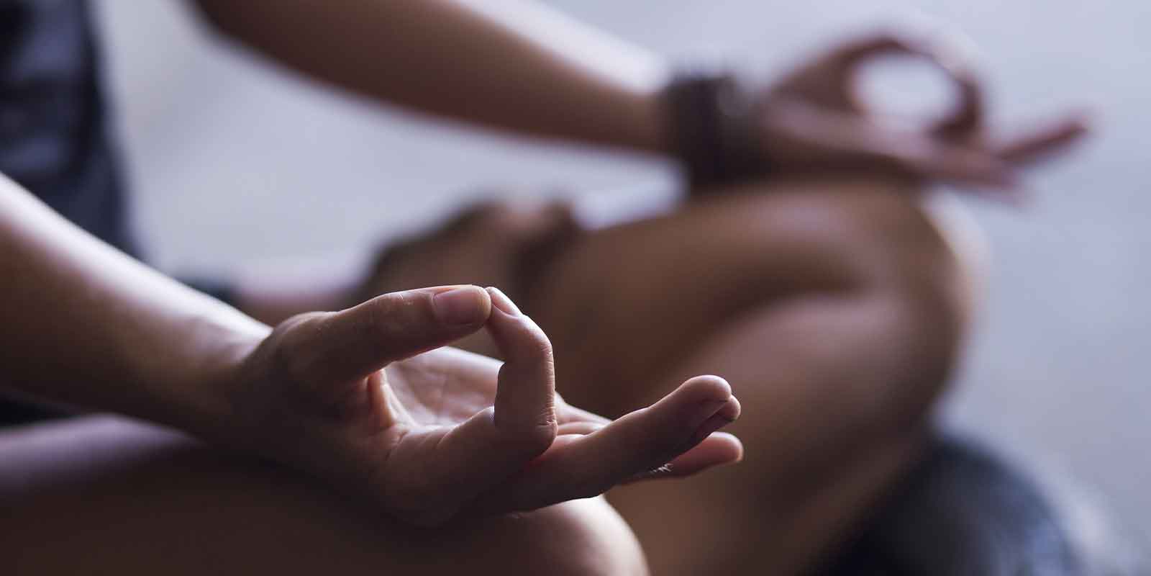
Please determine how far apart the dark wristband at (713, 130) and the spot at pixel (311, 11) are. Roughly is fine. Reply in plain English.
Straight line: 224 mm.
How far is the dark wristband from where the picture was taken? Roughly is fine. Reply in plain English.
848 mm.
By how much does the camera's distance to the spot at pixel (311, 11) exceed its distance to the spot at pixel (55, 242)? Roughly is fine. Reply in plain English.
The spot at pixel (311, 11) sits 341 mm further back.
